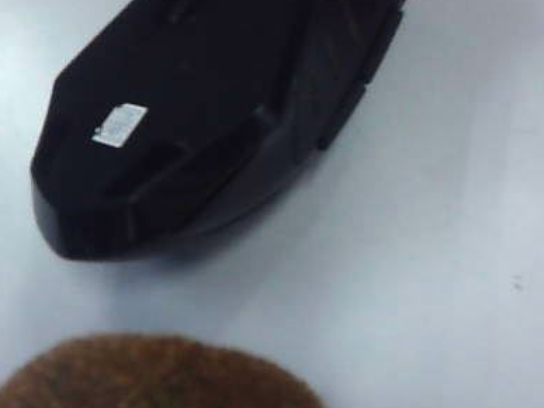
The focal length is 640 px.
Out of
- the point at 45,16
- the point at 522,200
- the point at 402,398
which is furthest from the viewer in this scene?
the point at 45,16

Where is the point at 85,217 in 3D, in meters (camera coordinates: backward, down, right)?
(-0.117, 0.002, -0.035)

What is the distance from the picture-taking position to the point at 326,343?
0.443ft

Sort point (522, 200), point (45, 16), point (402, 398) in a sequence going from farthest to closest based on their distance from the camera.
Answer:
point (45, 16) > point (522, 200) > point (402, 398)

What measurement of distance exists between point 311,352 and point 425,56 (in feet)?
0.28

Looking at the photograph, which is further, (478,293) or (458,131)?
(458,131)

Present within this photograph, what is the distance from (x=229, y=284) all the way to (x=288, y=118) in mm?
47

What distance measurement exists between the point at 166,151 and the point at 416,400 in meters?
0.07

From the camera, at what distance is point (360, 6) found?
13.1cm

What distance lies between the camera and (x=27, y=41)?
0.19 meters

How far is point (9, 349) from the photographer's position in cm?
14.1

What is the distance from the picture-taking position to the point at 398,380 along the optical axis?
130 mm

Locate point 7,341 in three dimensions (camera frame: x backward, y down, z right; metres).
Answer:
(-0.142, 0.031, -0.060)

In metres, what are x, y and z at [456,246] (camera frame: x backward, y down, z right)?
(-0.144, 0.009, 0.040)

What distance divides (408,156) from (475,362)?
0.05 meters

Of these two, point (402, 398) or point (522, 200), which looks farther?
point (522, 200)

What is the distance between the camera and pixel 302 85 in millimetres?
116

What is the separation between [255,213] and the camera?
154 millimetres

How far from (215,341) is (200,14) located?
0.229 feet

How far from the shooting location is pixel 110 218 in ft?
0.38

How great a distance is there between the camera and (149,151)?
11.6 cm

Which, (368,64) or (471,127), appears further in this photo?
(471,127)

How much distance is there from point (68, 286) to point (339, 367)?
6.5cm
